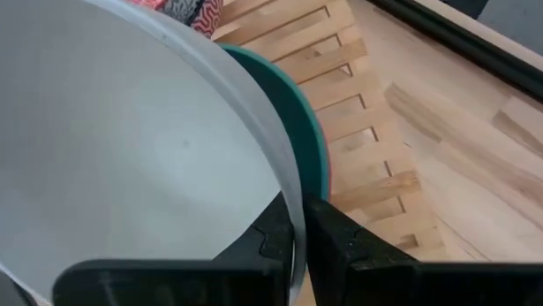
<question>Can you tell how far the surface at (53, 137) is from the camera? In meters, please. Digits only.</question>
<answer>0.140</answer>
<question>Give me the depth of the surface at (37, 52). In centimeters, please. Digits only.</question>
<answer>11.6</answer>
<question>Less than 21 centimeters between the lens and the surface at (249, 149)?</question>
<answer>Yes.</answer>
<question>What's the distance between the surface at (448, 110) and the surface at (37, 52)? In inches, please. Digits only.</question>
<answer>15.6</answer>
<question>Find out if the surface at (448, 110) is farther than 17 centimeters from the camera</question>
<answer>Yes.</answer>
